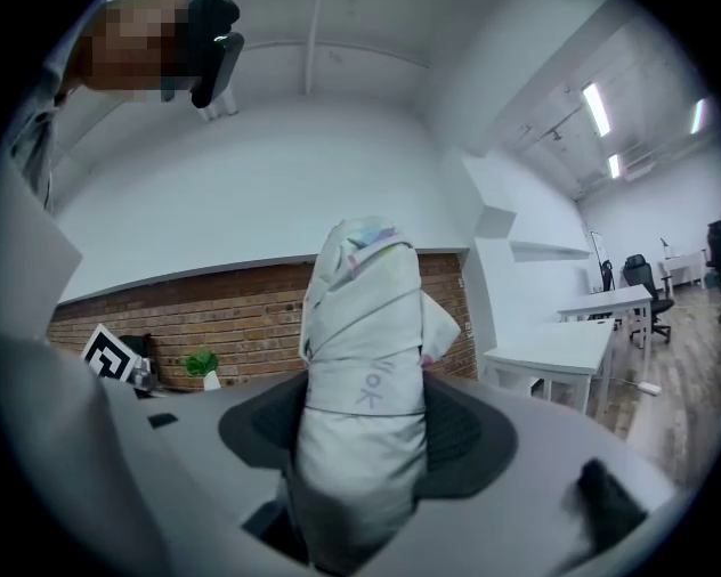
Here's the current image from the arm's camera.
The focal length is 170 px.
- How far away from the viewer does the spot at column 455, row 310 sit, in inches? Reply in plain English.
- Around 43.0 inches.
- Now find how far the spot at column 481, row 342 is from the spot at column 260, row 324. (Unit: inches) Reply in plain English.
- Roughly 54.7 inches.
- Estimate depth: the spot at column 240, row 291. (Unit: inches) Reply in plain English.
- Approximately 32.9 inches.
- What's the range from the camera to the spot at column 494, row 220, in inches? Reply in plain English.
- 37.3 inches, roughly.
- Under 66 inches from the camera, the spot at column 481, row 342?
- Yes.
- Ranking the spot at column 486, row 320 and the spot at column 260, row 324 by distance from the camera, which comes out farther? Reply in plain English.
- My answer is the spot at column 486, row 320.
